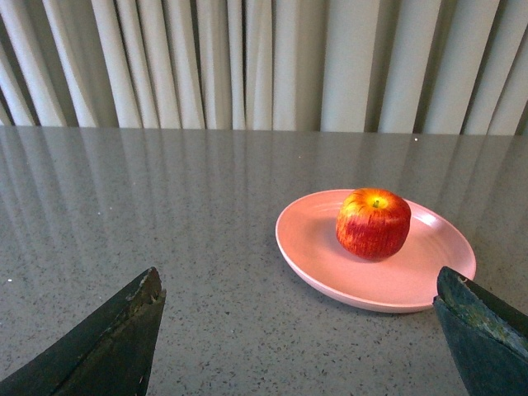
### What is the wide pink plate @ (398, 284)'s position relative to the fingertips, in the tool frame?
right by 12.0 centimeters / down by 15.3 centimeters / forward by 15.3 centimeters

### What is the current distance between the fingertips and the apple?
about 22.0 centimeters

